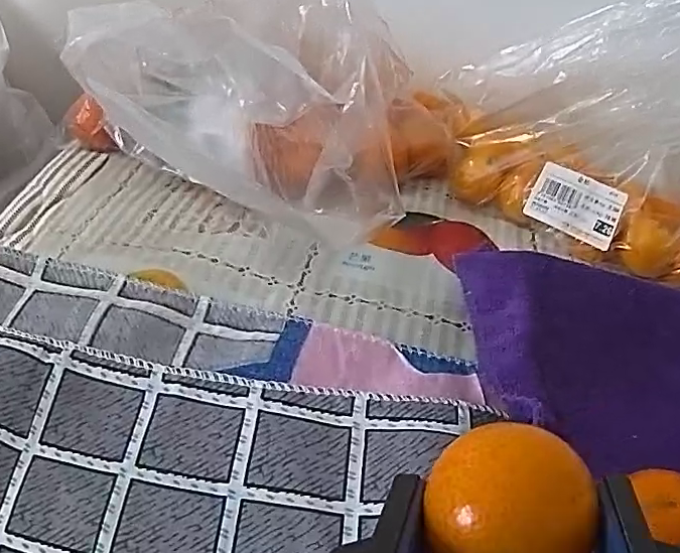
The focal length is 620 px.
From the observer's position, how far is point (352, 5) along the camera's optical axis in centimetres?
22.1

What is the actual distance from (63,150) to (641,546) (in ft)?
1.241

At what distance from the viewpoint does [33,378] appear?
0.749ft

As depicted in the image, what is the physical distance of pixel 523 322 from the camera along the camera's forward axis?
0.796ft

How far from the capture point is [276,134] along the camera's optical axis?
291mm

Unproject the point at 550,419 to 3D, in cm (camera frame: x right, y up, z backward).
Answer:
(7.0, -4.9, -19.7)

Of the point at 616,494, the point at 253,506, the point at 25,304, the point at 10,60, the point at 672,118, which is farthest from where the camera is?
the point at 10,60

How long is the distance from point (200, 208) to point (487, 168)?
16.8 centimetres

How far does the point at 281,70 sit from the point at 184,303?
108 mm

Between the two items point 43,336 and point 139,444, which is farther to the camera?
point 43,336

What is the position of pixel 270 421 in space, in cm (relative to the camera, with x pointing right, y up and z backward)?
(-2.8, -5.4, -23.2)

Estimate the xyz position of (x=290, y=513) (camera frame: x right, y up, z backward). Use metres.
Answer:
(-0.020, -0.080, -0.203)

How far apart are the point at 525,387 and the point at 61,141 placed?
315 mm

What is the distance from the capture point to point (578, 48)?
0.327 m

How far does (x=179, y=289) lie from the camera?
277 mm

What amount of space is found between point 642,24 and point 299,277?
9.26 inches

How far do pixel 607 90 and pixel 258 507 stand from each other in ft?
0.966

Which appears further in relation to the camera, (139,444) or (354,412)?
(354,412)

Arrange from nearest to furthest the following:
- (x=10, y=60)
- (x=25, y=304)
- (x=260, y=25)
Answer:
1. (x=260, y=25)
2. (x=25, y=304)
3. (x=10, y=60)

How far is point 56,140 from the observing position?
14.23 inches

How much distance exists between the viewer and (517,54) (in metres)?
0.358

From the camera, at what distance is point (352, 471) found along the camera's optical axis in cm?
21.8
